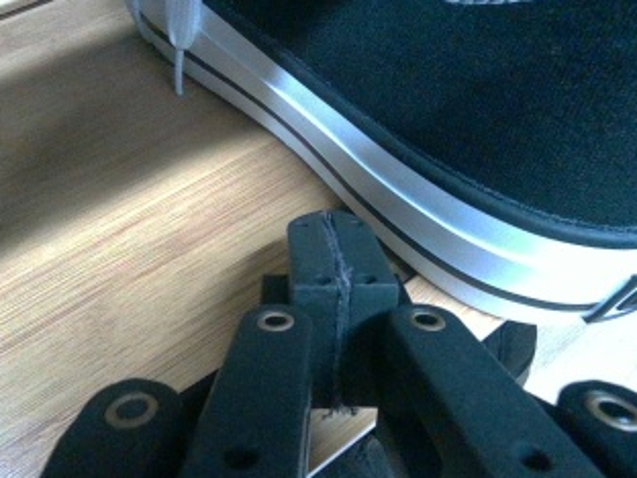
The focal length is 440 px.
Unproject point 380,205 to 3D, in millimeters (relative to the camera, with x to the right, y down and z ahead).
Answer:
(17, -9, 126)

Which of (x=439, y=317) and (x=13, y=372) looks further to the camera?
(x=13, y=372)

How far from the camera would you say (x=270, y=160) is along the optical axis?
135 mm

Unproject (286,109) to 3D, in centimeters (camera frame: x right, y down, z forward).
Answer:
(-0.9, -3.8, 12.9)

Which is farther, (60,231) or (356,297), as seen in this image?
(60,231)

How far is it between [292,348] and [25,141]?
0.123 m

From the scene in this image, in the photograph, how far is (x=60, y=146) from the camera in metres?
0.133

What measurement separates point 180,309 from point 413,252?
6.6 centimetres

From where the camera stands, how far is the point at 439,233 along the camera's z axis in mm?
119

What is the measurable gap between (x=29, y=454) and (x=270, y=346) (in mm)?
65

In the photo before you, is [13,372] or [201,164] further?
[201,164]

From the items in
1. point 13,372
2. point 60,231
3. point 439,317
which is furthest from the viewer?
point 60,231

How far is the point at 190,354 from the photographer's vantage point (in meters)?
0.101

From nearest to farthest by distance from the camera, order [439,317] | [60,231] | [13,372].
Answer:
[439,317] < [13,372] < [60,231]

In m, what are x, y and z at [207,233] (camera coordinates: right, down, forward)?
(-0.031, -0.001, 0.119)

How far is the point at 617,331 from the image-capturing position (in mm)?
302

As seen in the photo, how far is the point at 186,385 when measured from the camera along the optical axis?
0.097 metres

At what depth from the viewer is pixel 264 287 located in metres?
0.096

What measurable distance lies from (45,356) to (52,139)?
7.2 centimetres

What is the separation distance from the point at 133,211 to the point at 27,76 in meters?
0.077

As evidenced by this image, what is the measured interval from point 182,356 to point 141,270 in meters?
0.027

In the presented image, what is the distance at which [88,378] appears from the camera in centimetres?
9.7

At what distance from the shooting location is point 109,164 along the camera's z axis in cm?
13.0
